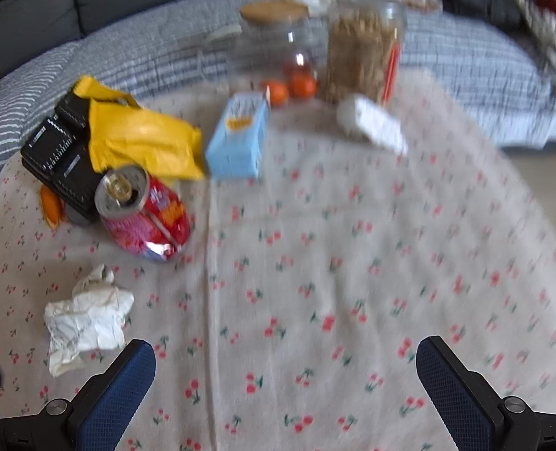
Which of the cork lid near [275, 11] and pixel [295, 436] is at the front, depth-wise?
pixel [295, 436]
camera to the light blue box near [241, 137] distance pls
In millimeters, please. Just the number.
273
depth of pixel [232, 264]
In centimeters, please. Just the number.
25.5
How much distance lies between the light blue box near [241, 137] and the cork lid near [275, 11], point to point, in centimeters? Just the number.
17.9
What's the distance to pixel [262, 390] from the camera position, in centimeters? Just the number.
18.8
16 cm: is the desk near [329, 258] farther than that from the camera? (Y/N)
Y
